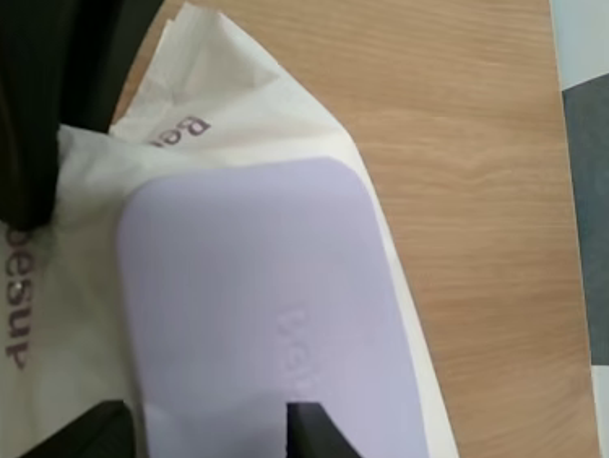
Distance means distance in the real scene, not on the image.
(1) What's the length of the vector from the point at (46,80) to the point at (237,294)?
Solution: about 5.6 cm
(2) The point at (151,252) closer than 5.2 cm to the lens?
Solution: no
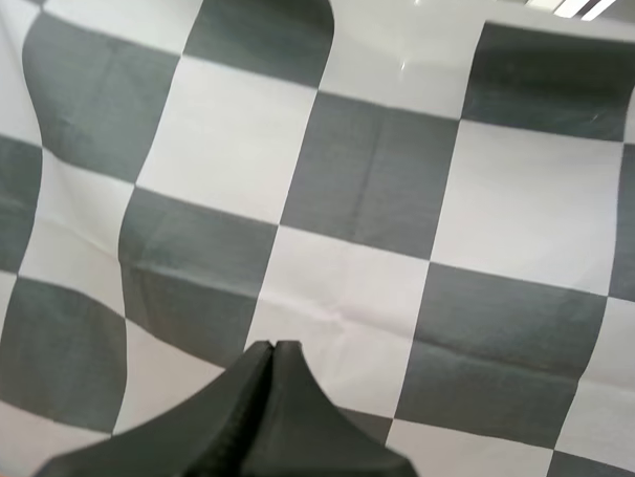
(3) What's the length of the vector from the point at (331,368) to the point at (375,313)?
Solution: about 6.8 cm
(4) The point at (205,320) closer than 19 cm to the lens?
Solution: no
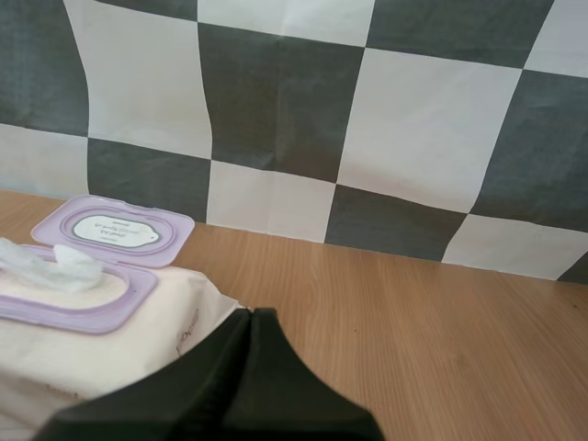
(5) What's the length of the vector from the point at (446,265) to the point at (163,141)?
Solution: about 38.9 cm
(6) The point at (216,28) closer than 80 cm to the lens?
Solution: yes
